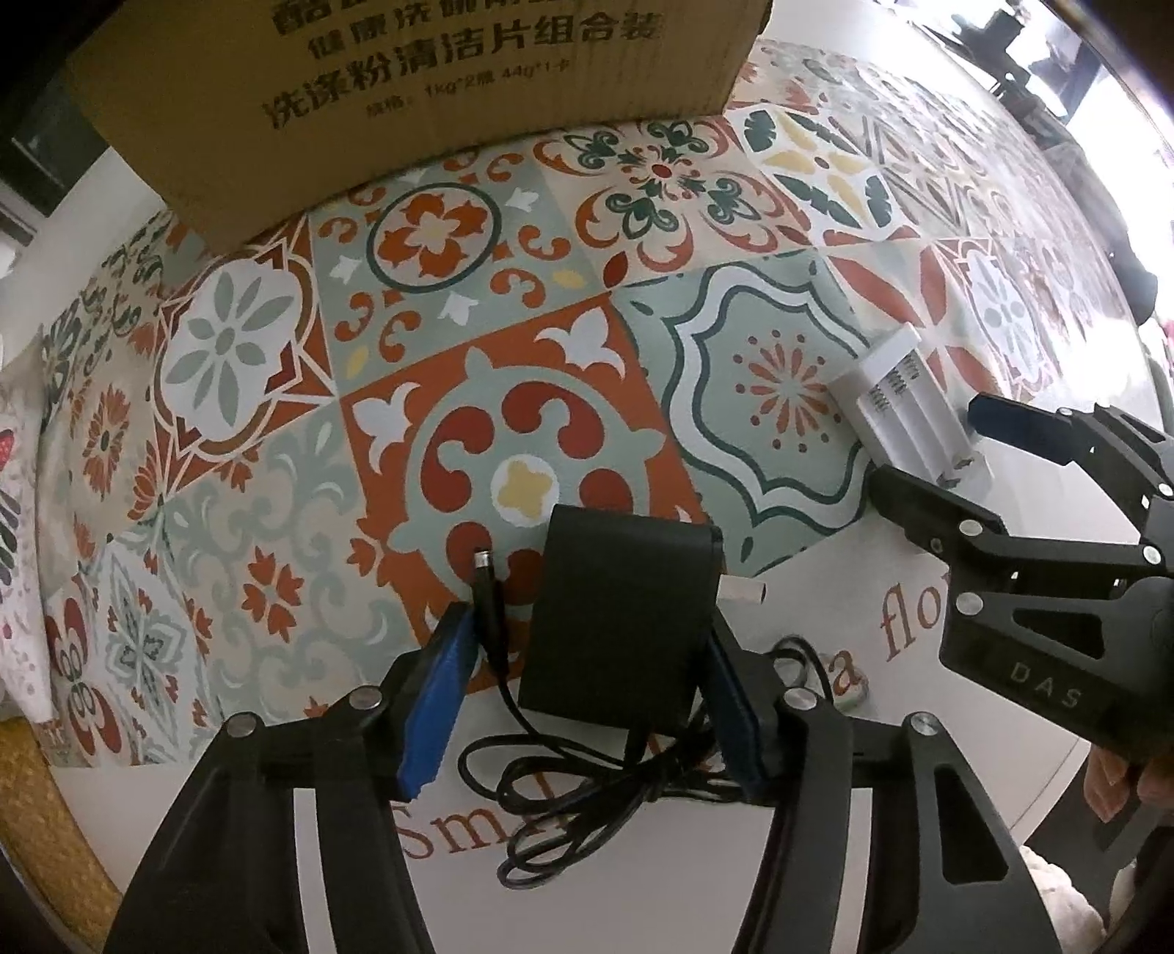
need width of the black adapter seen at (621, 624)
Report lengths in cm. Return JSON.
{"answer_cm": 4.1}
